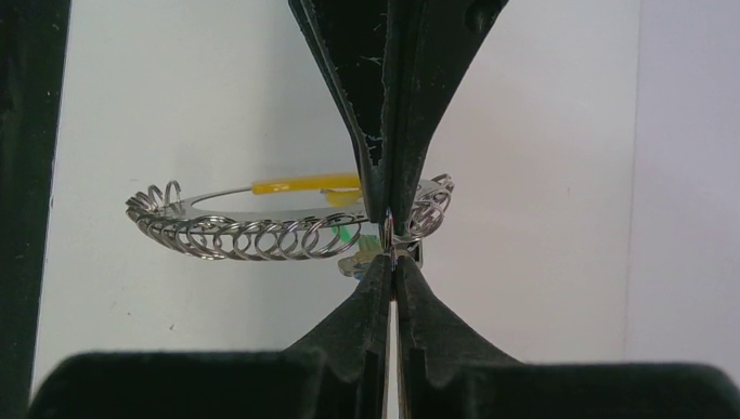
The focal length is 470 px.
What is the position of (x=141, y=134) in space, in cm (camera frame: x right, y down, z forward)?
(-13.9, -4.6, 29.2)

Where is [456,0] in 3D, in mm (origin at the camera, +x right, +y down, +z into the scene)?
(17, -41, 91)

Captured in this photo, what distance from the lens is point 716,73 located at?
59.4 centimetres

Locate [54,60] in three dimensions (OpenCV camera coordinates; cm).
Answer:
(-17.6, -8.4, 27.0)

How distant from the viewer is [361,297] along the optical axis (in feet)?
0.34

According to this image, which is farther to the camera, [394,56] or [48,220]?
[48,220]

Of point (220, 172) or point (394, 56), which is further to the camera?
point (220, 172)

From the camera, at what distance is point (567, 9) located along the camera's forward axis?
0.57 m

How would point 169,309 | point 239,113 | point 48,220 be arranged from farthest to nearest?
1. point 239,113
2. point 169,309
3. point 48,220

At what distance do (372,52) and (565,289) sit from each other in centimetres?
54.6

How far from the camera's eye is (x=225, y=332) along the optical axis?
324 millimetres

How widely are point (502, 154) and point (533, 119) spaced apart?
0.07m

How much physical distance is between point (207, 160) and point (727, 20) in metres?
0.68

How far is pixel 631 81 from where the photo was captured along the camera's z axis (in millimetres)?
670

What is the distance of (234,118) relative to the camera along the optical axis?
32.6 centimetres

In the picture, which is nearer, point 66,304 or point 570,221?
point 66,304

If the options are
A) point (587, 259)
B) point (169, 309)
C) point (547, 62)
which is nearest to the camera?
point (169, 309)

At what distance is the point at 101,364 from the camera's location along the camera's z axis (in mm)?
34

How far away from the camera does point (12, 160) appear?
0.26 metres

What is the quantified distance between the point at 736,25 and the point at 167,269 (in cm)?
72.8

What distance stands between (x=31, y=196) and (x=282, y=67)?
17.5 centimetres

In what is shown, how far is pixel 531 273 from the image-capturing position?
52.8 cm

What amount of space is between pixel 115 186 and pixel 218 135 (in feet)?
0.23
